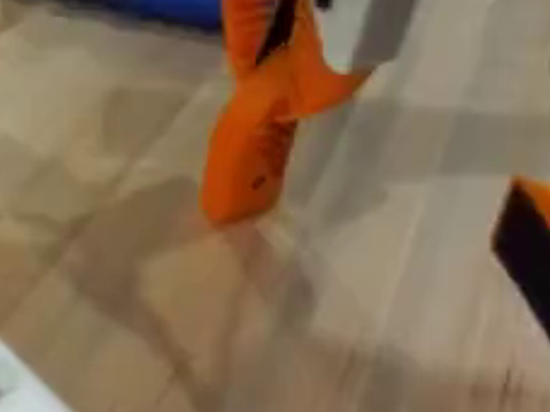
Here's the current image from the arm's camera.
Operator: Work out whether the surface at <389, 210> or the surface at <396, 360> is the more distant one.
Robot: surface at <389, 210>
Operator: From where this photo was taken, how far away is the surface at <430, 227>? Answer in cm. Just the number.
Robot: 47.7
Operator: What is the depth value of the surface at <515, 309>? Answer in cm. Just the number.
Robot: 43.9
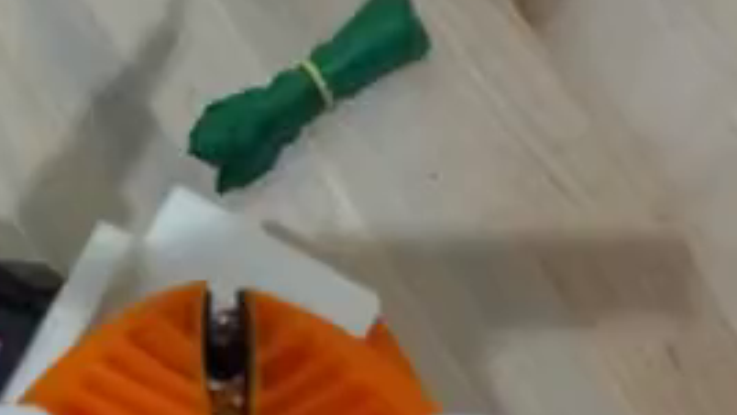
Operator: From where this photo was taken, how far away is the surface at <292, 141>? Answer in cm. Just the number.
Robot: 39.6
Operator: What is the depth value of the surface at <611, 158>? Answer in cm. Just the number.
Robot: 39.9
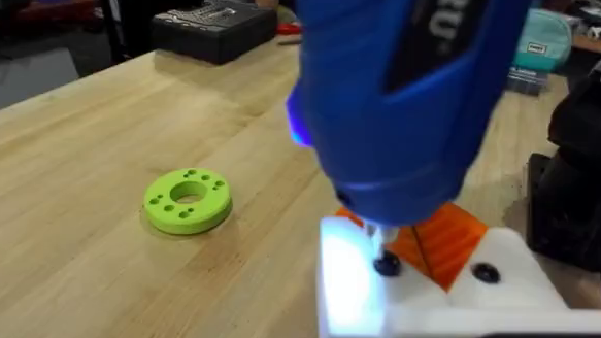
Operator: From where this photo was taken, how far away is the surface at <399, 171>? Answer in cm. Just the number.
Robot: 8.1
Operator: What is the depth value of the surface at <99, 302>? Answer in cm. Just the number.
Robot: 31.2
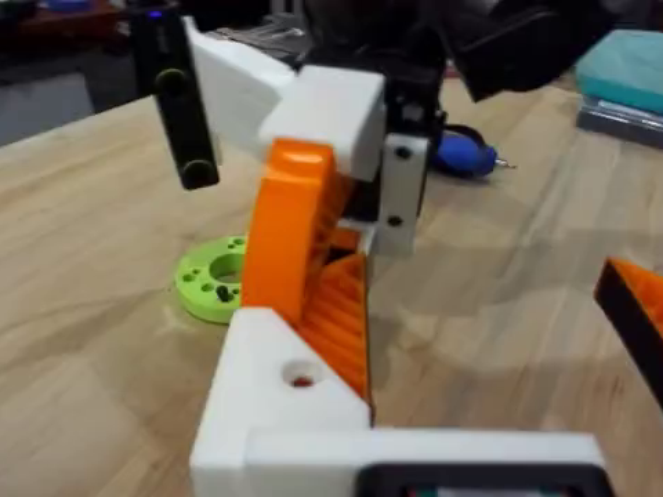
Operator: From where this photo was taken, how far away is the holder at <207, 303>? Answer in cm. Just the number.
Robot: 37.8
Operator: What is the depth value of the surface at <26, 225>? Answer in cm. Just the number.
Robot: 47.7
